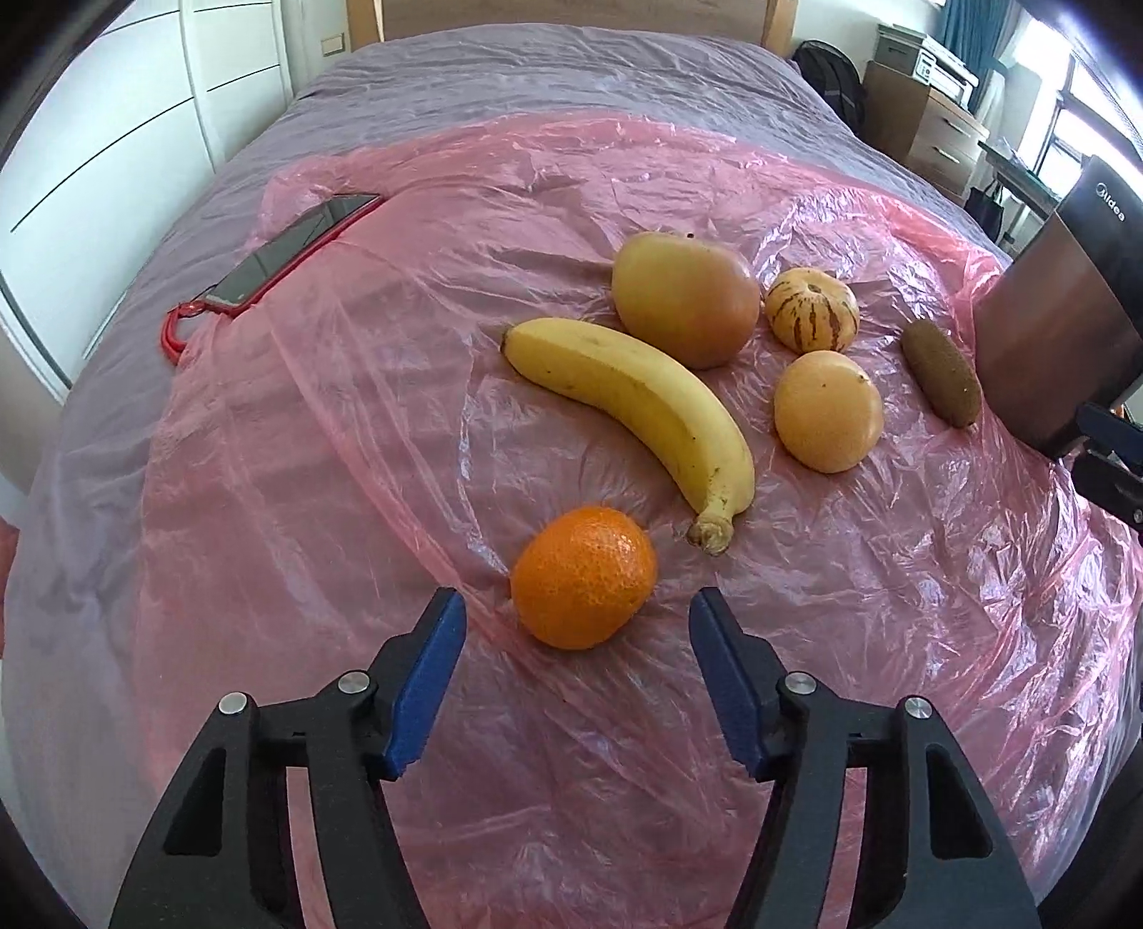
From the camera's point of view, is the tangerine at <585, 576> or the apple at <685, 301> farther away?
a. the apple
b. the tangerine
a
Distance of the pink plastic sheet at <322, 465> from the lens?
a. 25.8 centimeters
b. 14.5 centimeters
b
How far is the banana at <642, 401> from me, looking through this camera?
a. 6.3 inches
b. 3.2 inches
a
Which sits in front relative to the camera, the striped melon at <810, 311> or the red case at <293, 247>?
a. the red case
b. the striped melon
b
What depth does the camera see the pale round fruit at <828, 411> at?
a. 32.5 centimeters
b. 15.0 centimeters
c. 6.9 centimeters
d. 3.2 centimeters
b
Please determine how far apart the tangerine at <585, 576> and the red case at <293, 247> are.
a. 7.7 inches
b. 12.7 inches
b
